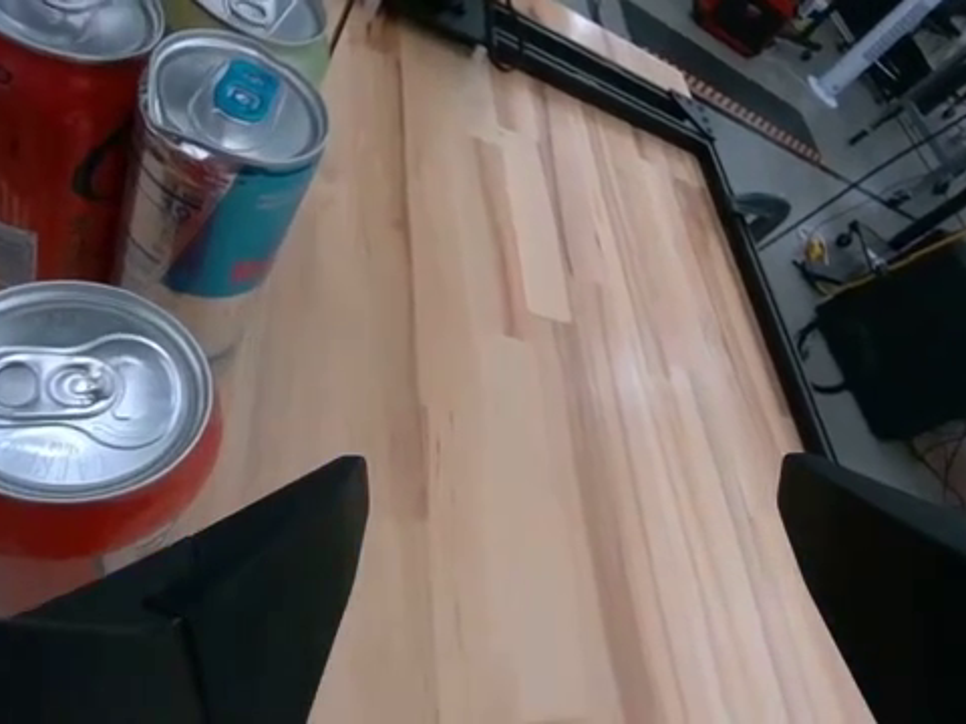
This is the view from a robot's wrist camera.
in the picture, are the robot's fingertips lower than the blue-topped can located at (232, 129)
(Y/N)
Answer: Y.
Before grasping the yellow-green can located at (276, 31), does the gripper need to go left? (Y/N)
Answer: Y
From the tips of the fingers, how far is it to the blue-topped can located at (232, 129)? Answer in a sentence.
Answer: The gap from the gripper tips to the blue-topped can located at (232, 129) is around 6 inches.
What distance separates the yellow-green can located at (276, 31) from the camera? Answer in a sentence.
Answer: The yellow-green can located at (276, 31) has a depth from the camera of 9 inches.
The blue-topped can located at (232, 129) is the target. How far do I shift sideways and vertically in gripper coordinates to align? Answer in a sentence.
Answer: Aligning the claw with the blue-topped can located at (232, 129) in the gripper's frame takes 4 inches left and 2 inches up.
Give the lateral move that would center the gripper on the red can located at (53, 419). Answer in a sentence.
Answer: Taken left-right from the claw, the red can located at (53, 419) is located 4 inches left.
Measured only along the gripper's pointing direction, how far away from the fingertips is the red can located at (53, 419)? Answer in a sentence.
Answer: Projected onto the approach axis, the distance from the fingertips to the red can located at (53, 419) comes to 1 inch.
